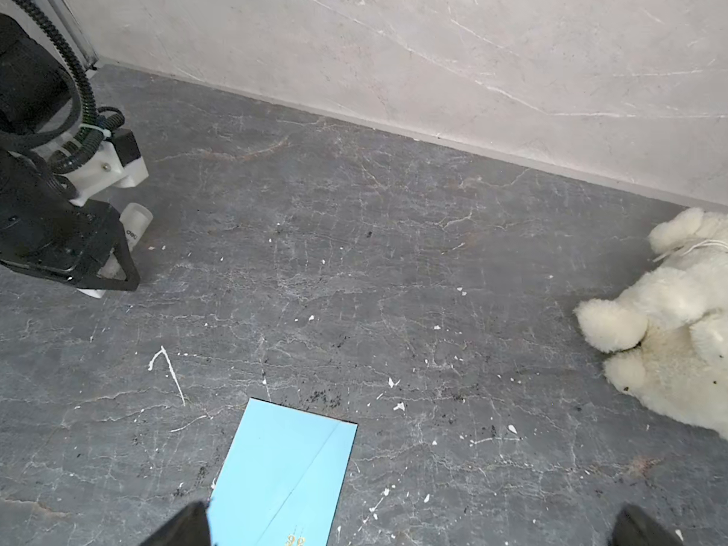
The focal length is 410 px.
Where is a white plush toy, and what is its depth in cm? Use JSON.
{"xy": [689, 331], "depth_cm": 34.9}
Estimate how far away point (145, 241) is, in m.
0.486
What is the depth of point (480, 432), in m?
0.392
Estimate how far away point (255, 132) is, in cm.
57.9
